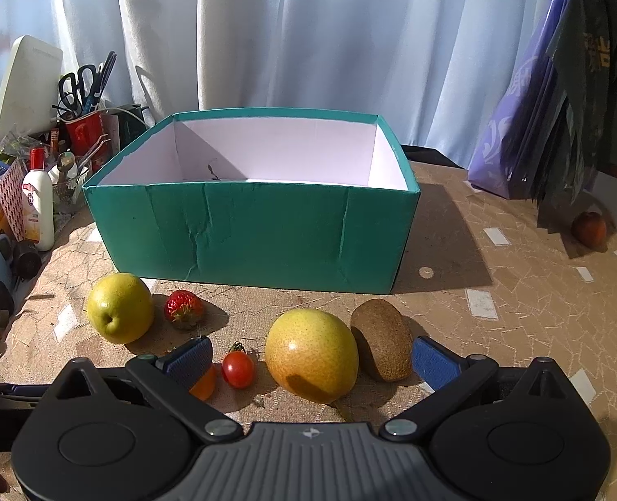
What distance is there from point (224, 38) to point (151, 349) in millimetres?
493

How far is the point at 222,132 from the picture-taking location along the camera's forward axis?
1.273 ft

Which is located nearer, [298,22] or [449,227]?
[449,227]

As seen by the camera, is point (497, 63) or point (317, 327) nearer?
point (317, 327)

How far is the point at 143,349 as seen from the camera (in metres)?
0.22

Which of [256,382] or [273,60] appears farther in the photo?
[273,60]

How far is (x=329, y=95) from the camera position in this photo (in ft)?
1.77

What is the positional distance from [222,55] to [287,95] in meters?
0.15

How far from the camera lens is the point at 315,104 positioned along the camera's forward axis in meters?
0.55

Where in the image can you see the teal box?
(258, 231)

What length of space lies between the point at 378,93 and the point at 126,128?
20.02 inches

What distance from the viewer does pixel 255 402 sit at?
19.9 centimetres

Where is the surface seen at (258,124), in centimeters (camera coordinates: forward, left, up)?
(38.1, 6.6, 16.8)

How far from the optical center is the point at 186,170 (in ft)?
1.40

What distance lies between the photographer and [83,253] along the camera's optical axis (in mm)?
308

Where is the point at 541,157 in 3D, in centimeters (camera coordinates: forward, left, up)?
(29.8, -29.9, 12.5)

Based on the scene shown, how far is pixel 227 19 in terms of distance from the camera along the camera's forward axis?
15.65 inches

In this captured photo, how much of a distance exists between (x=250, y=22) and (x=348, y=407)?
57.6 centimetres
